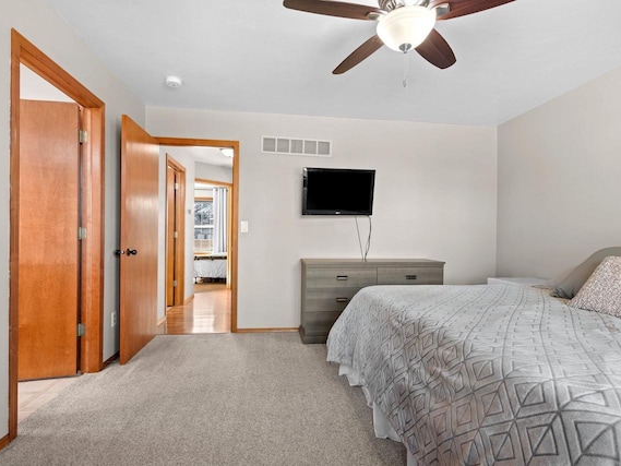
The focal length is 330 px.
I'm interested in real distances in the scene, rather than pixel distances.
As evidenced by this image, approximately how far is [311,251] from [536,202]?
2400 millimetres

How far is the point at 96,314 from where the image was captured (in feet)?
8.38

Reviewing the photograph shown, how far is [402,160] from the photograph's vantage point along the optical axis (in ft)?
12.7

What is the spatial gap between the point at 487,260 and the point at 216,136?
3493 mm

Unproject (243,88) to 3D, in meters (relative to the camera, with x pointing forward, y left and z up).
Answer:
(3.02, 0.60, 1.31)

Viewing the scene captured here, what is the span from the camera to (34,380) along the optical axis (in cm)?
242

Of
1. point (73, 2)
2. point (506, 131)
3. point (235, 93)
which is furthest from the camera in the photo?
point (506, 131)

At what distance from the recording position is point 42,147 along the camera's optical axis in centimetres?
239

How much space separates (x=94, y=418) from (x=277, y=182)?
8.39ft

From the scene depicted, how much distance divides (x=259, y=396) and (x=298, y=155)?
97.8 inches

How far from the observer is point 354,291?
3.31 metres

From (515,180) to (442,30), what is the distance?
2.28 metres

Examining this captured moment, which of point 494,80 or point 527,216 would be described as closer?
point 494,80

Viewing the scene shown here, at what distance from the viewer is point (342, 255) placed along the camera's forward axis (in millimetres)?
3787

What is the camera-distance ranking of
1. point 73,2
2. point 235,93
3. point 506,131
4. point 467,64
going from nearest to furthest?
point 73,2, point 467,64, point 235,93, point 506,131

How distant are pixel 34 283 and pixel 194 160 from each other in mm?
4065

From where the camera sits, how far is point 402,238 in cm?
387

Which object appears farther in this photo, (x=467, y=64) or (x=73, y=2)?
(x=467, y=64)

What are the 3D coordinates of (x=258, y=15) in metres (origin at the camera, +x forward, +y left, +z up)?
(1.98, 0.31, 1.30)

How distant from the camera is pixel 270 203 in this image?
368cm

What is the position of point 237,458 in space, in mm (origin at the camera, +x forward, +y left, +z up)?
(1587, 348, -1081)

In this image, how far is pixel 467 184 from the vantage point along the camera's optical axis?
398 cm

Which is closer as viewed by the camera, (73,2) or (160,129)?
(73,2)
